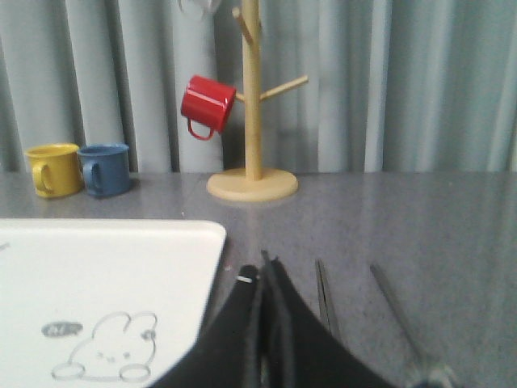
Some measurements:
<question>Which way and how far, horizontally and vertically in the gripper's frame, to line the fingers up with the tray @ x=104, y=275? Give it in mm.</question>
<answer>left: 152 millimeters; down: 148 millimeters</answer>
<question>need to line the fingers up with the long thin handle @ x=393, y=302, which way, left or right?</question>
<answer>right</answer>
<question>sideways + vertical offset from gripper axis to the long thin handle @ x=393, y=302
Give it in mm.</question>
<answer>right: 114 millimeters; down: 144 millimeters</answer>
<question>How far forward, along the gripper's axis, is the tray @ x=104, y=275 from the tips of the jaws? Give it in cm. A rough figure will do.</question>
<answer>23 centimeters</answer>
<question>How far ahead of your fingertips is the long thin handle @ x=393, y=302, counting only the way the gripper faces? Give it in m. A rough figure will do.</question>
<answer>0.19 meters</answer>
